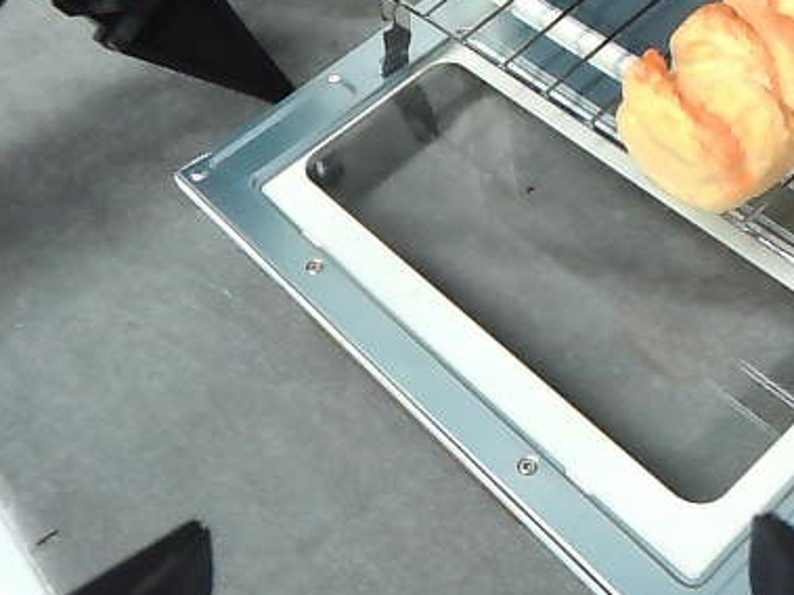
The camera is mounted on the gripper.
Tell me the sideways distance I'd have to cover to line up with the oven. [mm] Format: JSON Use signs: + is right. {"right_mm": 70}
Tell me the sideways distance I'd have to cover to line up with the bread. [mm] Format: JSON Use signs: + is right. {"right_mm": 93}
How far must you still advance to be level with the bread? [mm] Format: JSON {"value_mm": 201}
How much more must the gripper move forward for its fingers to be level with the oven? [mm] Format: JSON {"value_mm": 236}
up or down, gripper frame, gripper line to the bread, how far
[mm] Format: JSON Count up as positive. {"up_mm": 40}
